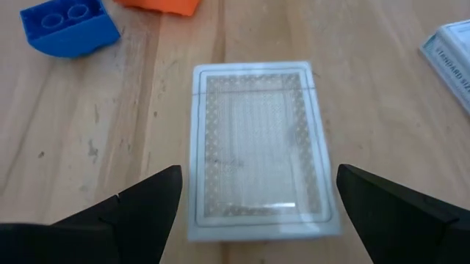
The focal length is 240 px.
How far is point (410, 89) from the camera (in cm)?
14.6
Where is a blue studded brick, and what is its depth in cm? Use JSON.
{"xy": [69, 29], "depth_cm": 14.1}
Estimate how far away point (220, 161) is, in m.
0.110
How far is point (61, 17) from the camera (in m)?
0.147
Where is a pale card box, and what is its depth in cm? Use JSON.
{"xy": [256, 149], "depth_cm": 11.2}
